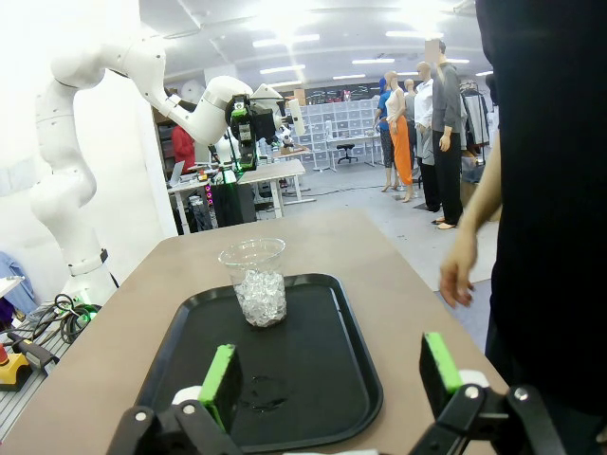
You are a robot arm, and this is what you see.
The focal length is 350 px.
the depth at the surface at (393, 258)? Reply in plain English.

From where the picture was taken, the surface at (393, 258) is about 0.58 m away.

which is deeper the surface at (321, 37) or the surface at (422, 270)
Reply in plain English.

Of the surface at (321, 37) and the surface at (422, 270), the one with the larger depth is the surface at (321, 37).

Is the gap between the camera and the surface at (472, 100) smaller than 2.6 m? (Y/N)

N

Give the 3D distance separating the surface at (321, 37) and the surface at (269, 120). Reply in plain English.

The surface at (269, 120) lies at a distance from the surface at (321, 37) of about 5.15 m.

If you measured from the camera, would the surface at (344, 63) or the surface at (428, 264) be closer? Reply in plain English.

Looking at the surface at (344, 63) and the surface at (428, 264), the camera sits closer to the surface at (428, 264).

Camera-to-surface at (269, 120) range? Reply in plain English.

The depth at the surface at (269, 120) is 0.64 m.

